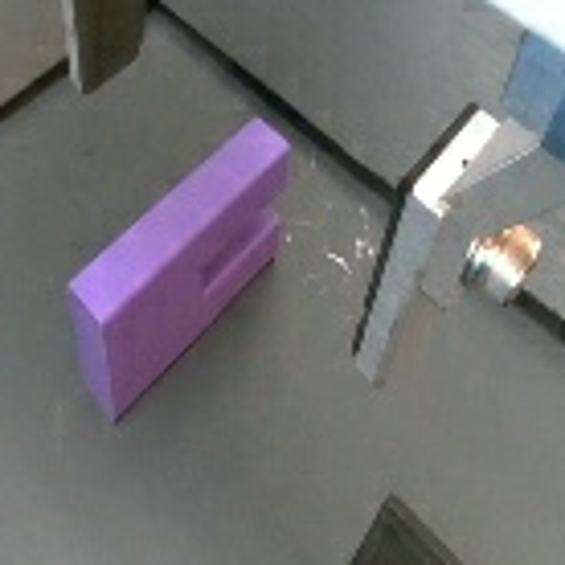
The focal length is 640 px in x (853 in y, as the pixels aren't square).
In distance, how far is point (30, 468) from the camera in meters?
0.240

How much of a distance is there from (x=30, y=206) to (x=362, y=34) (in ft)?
0.588

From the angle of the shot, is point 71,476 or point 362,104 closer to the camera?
point 71,476

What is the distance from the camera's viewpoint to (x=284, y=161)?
270mm

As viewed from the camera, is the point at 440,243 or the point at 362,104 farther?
the point at 362,104

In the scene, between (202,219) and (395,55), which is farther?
(395,55)

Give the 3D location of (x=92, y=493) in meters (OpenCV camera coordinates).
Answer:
(-0.074, 0.061, 0.239)

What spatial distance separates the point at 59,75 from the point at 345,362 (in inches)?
8.05

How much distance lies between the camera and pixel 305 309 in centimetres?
29.5

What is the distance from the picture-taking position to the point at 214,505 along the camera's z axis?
0.244 meters

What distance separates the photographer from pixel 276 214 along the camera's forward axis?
29.2cm

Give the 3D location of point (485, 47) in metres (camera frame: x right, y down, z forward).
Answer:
(0.092, -0.081, 0.314)

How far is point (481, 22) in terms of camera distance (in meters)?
0.316

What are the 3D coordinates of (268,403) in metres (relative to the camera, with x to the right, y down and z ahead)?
(-0.007, 0.038, 0.269)

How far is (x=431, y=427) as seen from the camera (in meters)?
0.273

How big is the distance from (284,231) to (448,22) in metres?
0.107

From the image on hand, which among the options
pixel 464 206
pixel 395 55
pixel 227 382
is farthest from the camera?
pixel 395 55

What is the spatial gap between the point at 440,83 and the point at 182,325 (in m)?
0.154

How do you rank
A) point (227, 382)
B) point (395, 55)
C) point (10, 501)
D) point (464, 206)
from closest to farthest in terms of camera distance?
point (464, 206) → point (10, 501) → point (227, 382) → point (395, 55)

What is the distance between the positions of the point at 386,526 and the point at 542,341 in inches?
4.99

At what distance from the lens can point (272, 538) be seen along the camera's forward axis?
240 millimetres

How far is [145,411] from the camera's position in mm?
259

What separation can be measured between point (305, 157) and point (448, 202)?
0.778 ft
